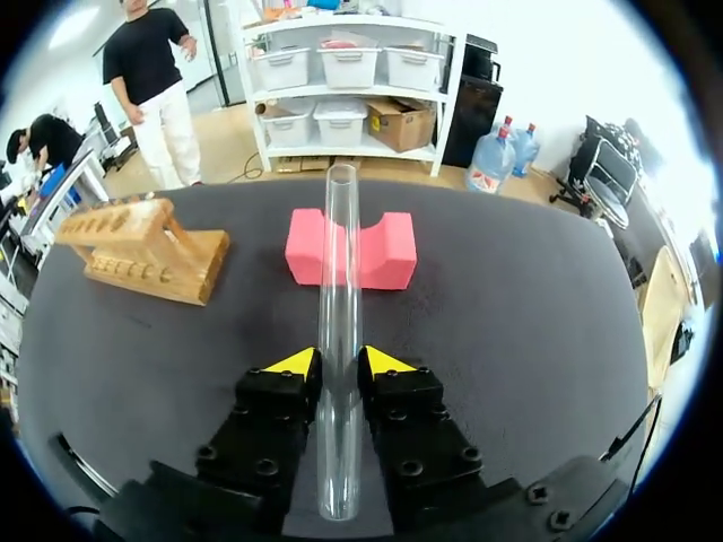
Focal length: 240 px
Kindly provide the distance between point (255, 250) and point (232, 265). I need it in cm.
2.5 cm
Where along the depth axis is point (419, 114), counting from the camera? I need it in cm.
114.5 cm
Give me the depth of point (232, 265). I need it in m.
0.188 m
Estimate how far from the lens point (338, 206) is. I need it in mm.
154 mm
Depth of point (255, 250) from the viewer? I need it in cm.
19.7 cm
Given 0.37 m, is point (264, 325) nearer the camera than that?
yep
